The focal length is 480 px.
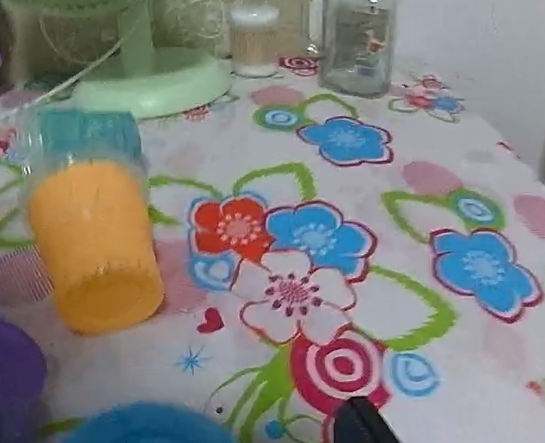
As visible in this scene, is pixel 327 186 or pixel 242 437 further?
pixel 327 186

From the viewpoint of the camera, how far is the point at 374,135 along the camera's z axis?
0.423 meters

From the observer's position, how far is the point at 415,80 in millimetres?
557

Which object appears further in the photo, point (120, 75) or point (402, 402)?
point (120, 75)

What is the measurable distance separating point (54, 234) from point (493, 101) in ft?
2.242

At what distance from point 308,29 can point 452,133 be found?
248mm

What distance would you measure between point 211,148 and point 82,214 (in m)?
0.189

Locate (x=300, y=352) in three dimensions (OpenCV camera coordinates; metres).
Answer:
(0.015, 0.064, 0.232)

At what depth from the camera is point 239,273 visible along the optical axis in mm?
275

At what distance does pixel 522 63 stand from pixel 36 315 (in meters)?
0.736

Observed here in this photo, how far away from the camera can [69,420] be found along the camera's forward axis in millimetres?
191

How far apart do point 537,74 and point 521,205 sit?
443 millimetres

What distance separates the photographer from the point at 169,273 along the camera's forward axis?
0.896ft

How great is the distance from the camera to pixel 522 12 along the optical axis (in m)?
0.599

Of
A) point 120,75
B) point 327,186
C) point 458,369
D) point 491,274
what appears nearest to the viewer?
point 458,369

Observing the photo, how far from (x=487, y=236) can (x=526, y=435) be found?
0.503 ft

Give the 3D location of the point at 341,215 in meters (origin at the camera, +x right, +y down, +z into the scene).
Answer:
(0.047, -0.004, 0.326)

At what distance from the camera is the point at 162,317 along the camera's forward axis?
24.6cm

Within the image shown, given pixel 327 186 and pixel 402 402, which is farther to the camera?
pixel 327 186

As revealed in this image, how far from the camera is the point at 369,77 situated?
0.479 m

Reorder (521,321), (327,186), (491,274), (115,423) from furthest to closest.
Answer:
1. (327,186)
2. (491,274)
3. (521,321)
4. (115,423)

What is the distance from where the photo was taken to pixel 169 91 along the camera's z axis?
454 mm

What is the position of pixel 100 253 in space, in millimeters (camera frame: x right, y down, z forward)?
(-79, 14, 209)
